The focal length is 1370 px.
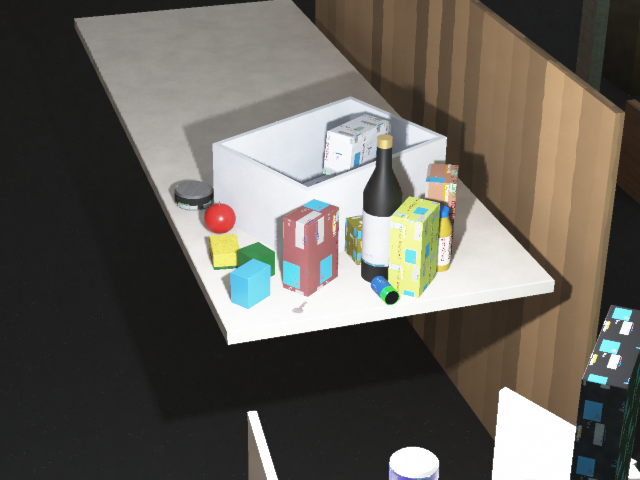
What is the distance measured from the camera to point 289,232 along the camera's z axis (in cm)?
262.3

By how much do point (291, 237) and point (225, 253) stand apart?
0.594ft

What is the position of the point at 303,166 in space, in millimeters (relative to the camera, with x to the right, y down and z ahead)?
(-37, -165, 3079)

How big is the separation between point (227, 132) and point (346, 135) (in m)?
0.558

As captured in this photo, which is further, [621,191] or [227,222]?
[621,191]

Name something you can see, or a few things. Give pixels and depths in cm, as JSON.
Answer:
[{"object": "battery", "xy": [384, 290], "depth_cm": 263.1}, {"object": "box", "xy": [353, 144], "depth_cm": 286.8}]

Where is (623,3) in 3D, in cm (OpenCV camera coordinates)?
(117.8, -91.8, 530.9)

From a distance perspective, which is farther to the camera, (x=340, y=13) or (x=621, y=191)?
(x=621, y=191)

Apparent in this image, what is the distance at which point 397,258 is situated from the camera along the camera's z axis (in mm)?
2643

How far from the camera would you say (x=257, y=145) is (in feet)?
9.699

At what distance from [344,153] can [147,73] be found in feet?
3.267

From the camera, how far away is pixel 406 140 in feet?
9.863

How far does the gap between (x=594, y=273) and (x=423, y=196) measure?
0.415m

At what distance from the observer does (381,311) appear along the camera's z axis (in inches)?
103.78

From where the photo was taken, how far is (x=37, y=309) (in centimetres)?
390.3

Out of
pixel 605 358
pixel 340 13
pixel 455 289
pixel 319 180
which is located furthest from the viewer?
pixel 340 13

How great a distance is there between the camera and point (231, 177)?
286.9 centimetres

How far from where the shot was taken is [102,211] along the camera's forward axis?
14.580ft
